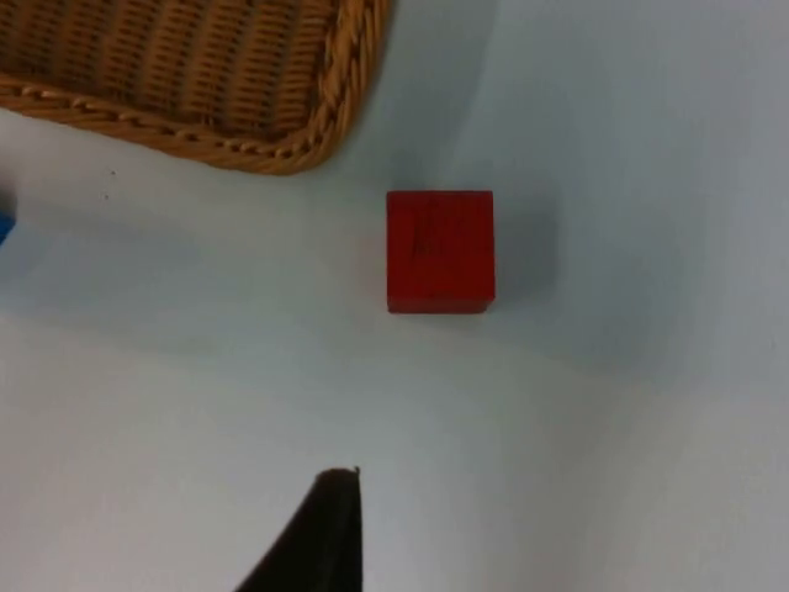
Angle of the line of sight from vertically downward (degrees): 11
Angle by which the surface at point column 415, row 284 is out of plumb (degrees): 85
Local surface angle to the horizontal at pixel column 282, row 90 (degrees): 1
